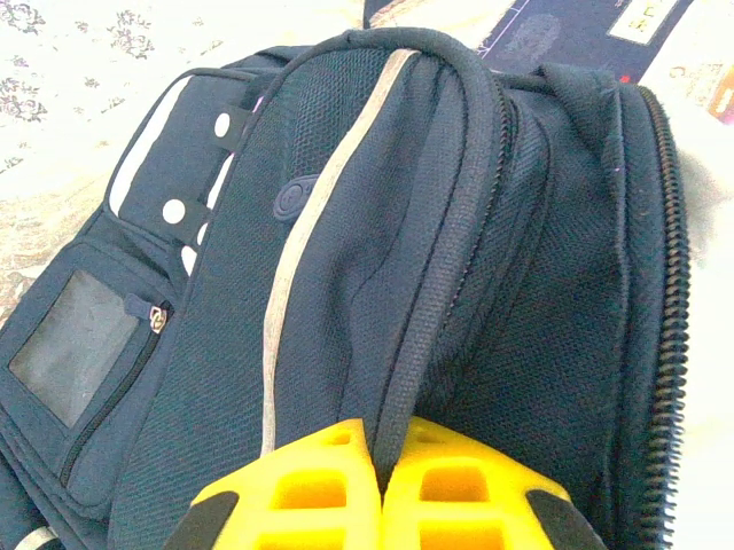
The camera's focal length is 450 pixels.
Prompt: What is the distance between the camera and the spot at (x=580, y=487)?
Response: 86 millimeters

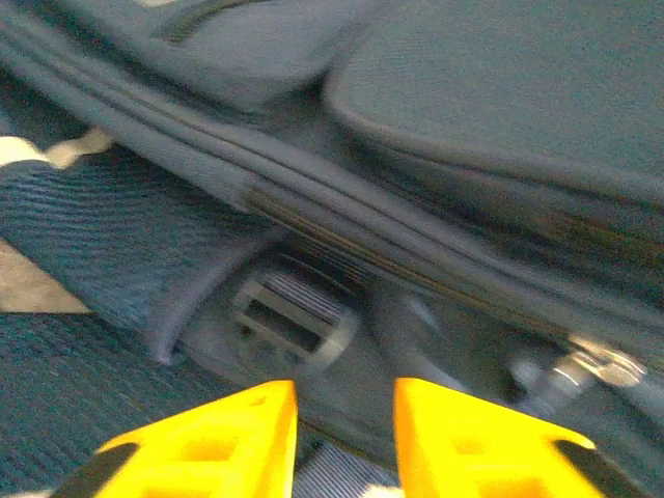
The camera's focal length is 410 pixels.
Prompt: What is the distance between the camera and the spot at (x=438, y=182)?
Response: 94 millimeters

